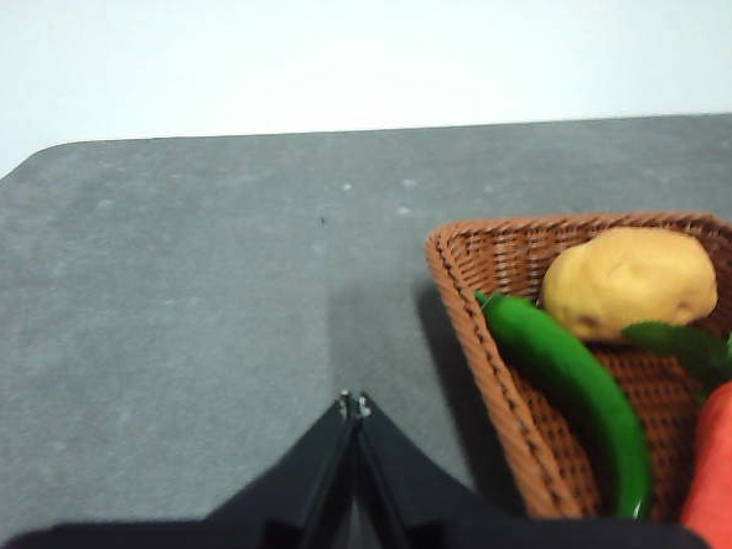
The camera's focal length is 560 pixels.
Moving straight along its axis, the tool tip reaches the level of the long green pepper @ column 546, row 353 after 0.14 m.
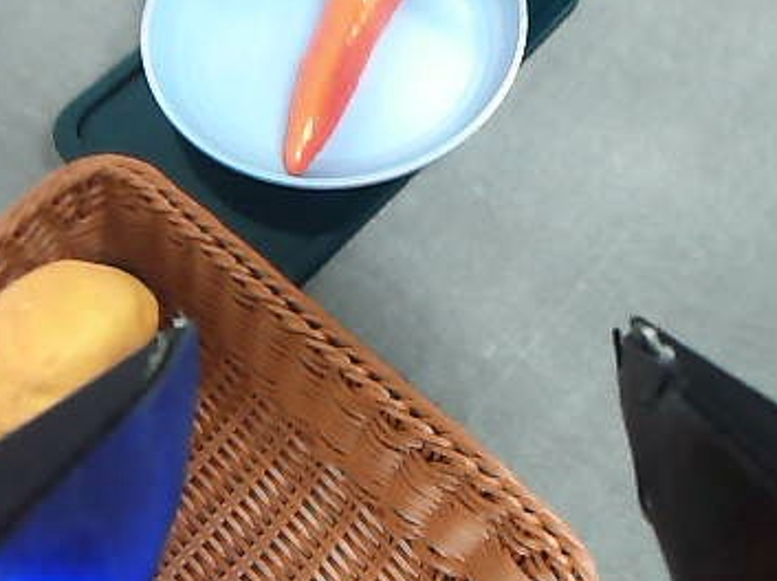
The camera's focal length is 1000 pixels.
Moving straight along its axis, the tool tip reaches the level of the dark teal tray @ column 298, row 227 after 0.34 m.
